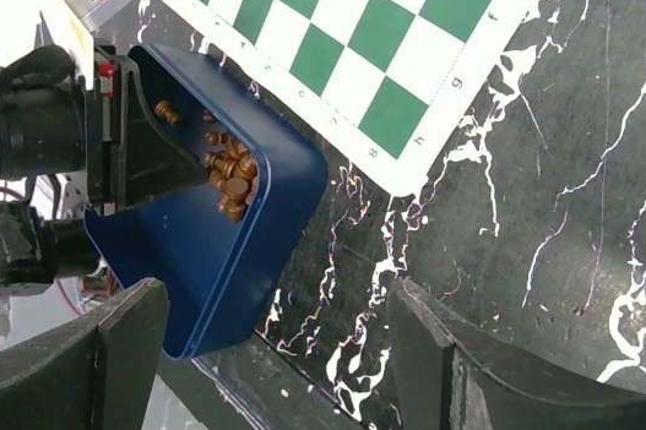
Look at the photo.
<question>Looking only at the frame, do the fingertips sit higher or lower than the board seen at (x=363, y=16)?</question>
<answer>In the frame, the fingertips appear lower than the board seen at (x=363, y=16).</answer>
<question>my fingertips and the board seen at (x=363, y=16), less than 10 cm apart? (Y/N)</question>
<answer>N</answer>
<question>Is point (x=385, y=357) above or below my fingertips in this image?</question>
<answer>In the image, point (x=385, y=357) is below the fingertips.</answer>
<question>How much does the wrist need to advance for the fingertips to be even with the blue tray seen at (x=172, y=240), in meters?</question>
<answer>Estimated 0.221 m.</answer>
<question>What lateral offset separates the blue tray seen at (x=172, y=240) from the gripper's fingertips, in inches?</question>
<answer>Estimate: 4.2 in left.</answer>
